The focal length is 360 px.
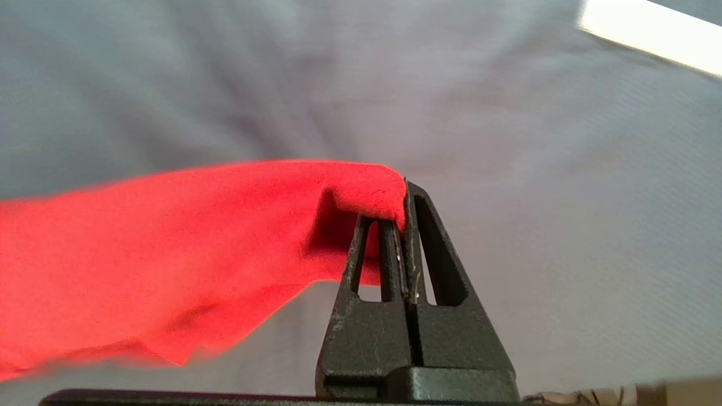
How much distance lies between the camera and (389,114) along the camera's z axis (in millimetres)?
341

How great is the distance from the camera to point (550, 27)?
37.8 centimetres

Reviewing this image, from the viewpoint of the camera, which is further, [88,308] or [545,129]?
[545,129]

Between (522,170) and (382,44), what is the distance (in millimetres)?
184

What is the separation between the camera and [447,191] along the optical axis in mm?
343

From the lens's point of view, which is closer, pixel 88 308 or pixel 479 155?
pixel 88 308

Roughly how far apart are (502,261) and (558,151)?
0.420ft

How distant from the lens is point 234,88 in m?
0.32

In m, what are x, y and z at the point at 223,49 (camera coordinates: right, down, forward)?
(-0.122, -0.136, 0.319)

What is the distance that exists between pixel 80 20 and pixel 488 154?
383 millimetres

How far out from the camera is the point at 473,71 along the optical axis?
35.9cm

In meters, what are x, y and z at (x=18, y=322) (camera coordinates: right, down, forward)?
(-0.231, 0.081, 0.245)

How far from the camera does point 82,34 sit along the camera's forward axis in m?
0.31

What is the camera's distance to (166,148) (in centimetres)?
30.7

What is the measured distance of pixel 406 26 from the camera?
35.5 cm

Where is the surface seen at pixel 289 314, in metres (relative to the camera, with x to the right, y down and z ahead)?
(-0.061, 0.095, 0.311)

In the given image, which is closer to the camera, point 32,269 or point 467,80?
point 32,269

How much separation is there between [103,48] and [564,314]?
0.48 m

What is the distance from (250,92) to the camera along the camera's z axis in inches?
12.56

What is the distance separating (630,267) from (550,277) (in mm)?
85

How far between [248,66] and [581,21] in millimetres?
351
